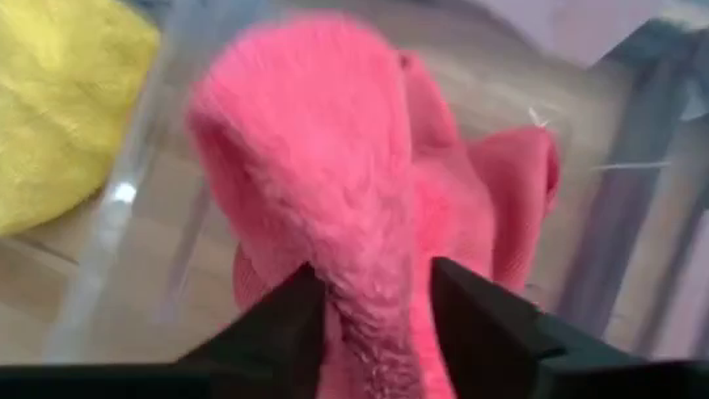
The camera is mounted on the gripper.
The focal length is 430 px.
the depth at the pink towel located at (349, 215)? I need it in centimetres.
About 9.3 centimetres.
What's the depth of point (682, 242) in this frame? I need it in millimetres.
About 252 millimetres.
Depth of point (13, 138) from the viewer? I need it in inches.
About 10.0 inches.
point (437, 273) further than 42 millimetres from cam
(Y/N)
Y.
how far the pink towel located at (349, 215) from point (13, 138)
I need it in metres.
About 0.266 metres.
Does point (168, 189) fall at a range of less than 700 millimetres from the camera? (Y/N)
Y.
